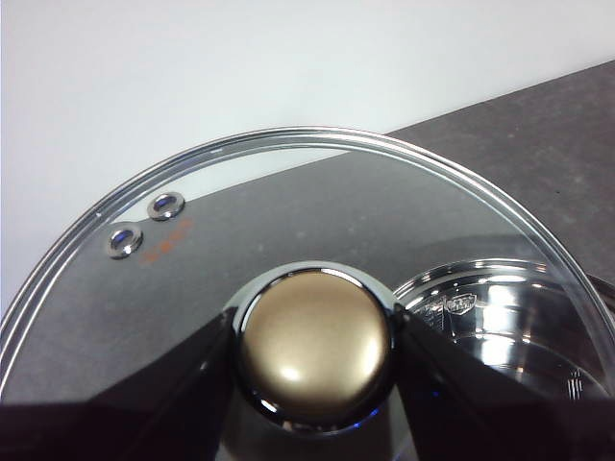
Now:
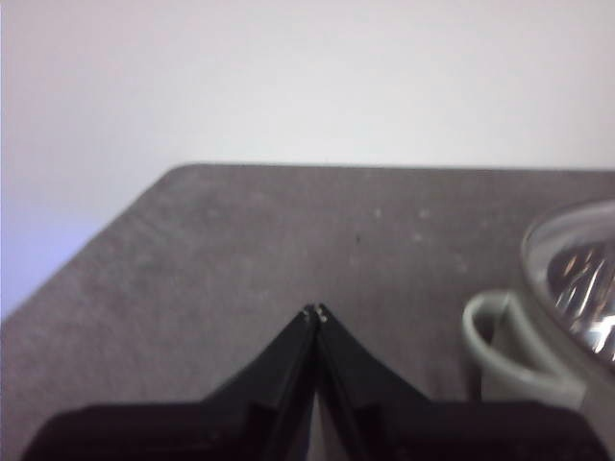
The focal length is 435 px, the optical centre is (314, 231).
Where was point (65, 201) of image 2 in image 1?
out of view
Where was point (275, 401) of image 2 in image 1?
on the gripper
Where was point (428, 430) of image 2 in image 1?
on the gripper
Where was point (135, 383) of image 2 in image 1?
out of view
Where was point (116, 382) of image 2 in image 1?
out of view
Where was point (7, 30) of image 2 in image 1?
out of view
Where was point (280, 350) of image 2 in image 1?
on the gripper
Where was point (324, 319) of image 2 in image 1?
on the gripper
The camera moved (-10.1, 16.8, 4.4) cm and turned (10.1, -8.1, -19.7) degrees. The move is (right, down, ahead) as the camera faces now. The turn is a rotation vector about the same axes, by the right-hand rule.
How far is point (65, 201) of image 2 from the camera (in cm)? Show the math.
In image 1: out of view, so can't triangulate
Depth by eye ≈ 85.3 cm
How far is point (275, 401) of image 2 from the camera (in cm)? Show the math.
In image 1: it moves with the camera, so can't triangulate
Depth by eye ≈ 7.9 cm
